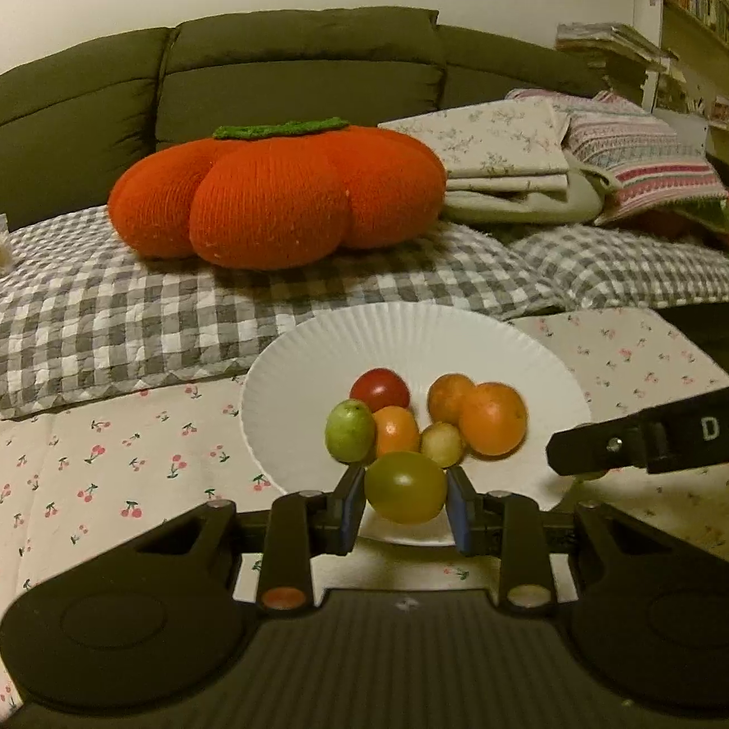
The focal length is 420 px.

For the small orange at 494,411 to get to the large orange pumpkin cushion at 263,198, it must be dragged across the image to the left.
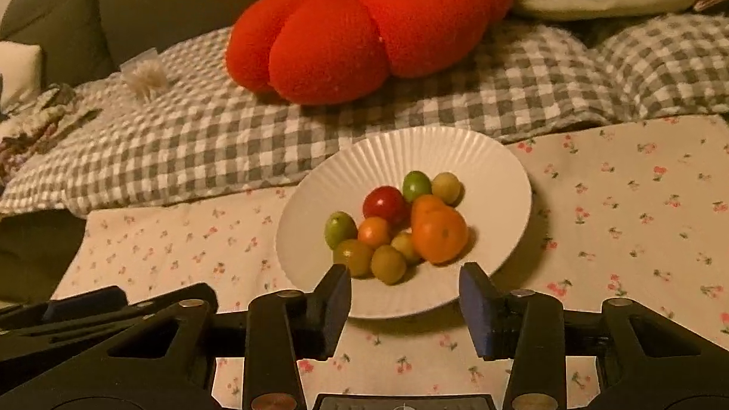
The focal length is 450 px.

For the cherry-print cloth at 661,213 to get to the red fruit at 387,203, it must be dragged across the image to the left.
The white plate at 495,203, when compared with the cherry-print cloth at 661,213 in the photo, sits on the left.
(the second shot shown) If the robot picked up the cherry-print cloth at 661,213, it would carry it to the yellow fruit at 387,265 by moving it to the left in the frame.
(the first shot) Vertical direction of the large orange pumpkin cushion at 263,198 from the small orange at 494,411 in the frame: up
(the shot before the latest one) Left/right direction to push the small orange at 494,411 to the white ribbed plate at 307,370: left.
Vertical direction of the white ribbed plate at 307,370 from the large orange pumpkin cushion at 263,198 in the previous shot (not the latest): down
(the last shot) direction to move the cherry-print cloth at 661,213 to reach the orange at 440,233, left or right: left
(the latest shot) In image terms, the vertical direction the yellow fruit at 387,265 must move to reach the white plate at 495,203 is up.
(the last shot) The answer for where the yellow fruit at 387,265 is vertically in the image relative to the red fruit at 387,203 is down.
